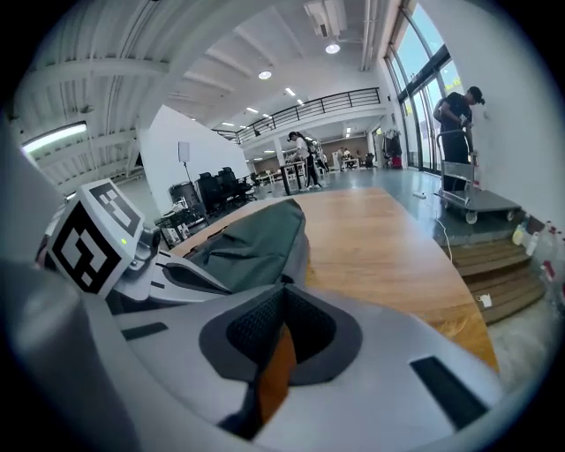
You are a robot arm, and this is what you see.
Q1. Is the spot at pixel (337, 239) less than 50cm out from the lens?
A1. Yes.

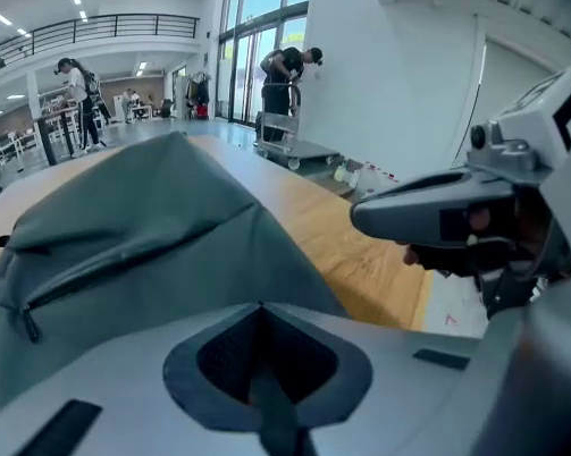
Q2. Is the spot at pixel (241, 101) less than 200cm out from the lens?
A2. No.

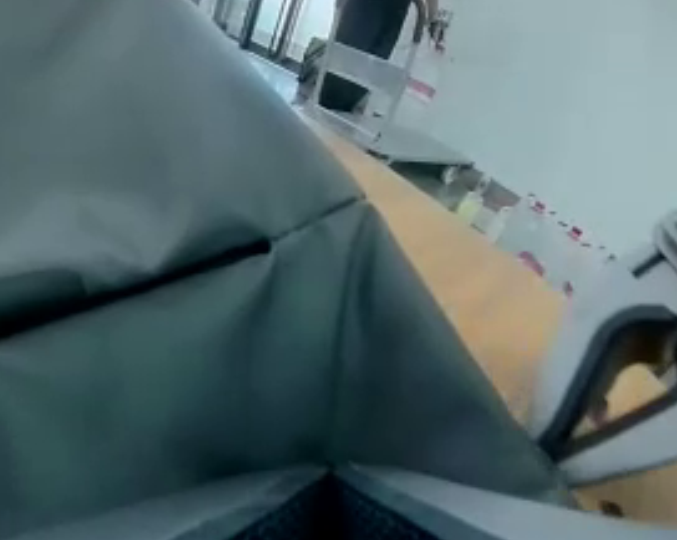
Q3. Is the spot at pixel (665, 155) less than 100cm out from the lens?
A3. No.

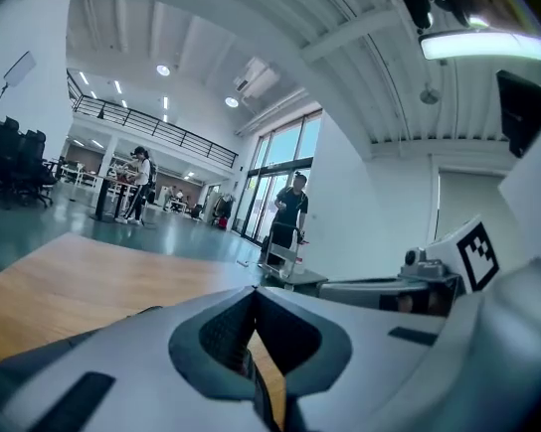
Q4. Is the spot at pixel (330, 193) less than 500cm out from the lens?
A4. Yes.

